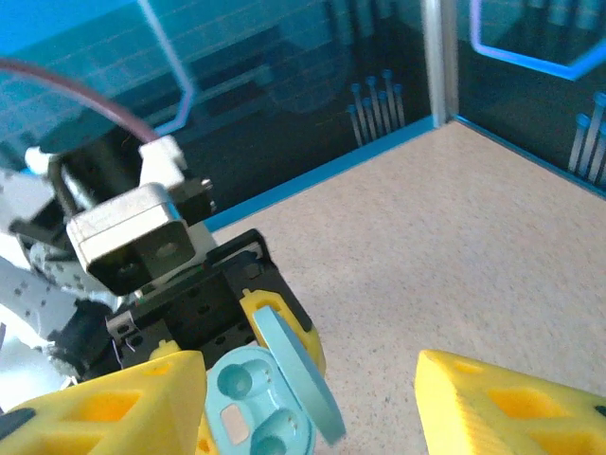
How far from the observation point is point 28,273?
0.431m

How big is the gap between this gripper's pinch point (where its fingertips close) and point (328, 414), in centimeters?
4.7

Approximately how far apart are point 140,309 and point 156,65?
0.577 m

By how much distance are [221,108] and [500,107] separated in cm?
53.6

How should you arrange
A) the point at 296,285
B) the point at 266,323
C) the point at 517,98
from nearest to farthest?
the point at 266,323
the point at 296,285
the point at 517,98

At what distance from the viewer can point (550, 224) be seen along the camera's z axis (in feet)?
1.762

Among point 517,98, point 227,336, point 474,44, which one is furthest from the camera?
point 474,44

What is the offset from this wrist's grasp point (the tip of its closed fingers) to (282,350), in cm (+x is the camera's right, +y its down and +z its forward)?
(-0.9, 0.9, 4.3)

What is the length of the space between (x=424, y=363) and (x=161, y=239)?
0.371 feet

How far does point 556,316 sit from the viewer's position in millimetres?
440

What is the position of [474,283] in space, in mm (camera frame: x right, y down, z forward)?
(232, 72, 503)

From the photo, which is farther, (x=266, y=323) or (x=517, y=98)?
(x=517, y=98)

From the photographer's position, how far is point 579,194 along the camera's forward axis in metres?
0.560

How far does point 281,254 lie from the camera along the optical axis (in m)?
0.659

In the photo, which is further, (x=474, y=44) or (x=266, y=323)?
(x=474, y=44)

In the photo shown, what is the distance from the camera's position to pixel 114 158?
221 mm

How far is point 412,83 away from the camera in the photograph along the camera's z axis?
811mm

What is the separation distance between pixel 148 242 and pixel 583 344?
18.55 inches

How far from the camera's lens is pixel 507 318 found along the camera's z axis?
45.5 centimetres

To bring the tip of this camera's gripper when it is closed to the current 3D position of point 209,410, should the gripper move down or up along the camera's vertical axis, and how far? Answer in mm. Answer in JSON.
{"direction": "down", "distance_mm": 43}

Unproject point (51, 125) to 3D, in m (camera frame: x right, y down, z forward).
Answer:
(-0.437, -0.183, 0.634)

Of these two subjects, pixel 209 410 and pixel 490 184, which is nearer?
pixel 209 410

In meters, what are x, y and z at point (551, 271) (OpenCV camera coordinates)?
(0.325, 0.053, 0.482)

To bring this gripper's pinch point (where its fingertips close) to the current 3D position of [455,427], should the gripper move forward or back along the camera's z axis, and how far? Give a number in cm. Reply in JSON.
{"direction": "back", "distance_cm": 2.4}

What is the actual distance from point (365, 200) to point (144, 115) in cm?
43.5

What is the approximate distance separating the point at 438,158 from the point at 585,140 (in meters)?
0.235

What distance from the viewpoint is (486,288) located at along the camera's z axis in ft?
1.620
